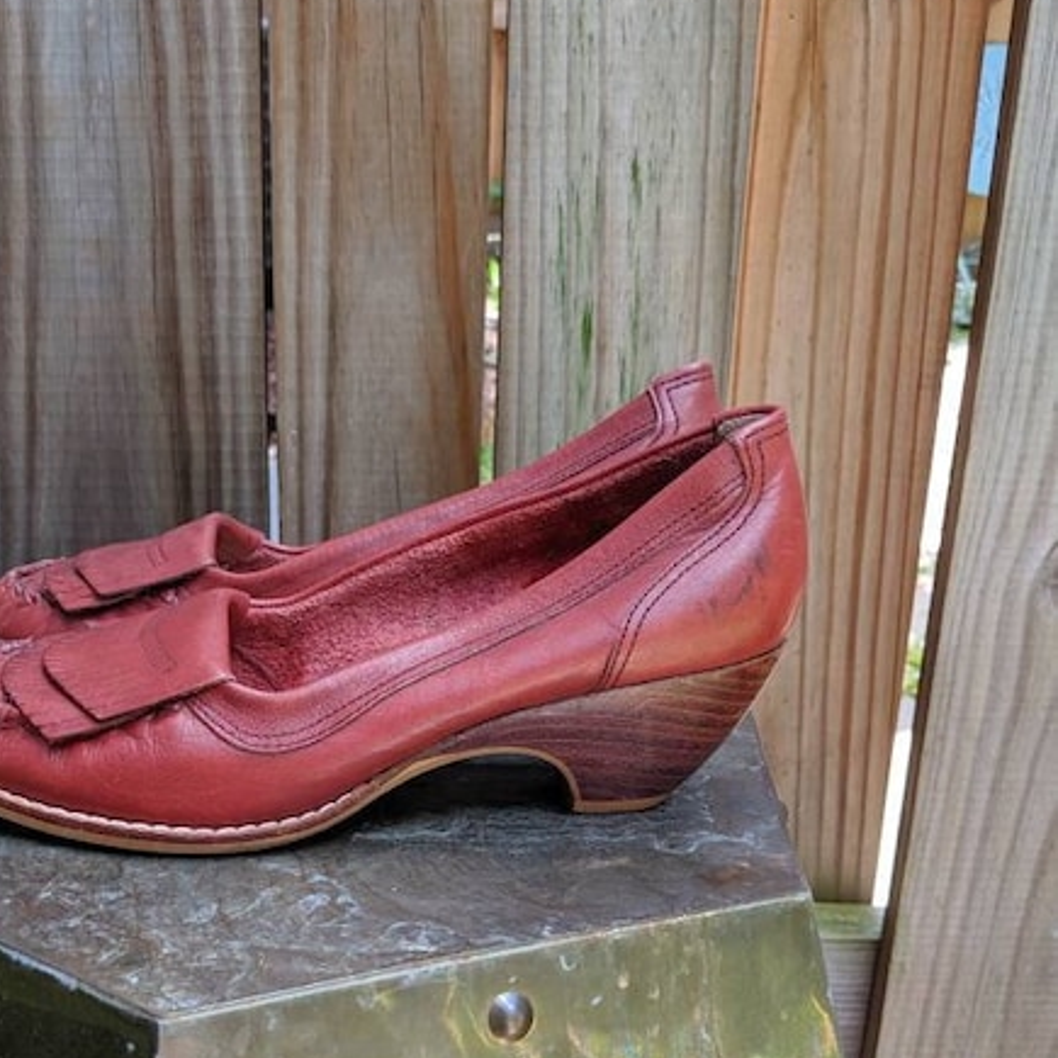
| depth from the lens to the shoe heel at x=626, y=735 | 69cm |
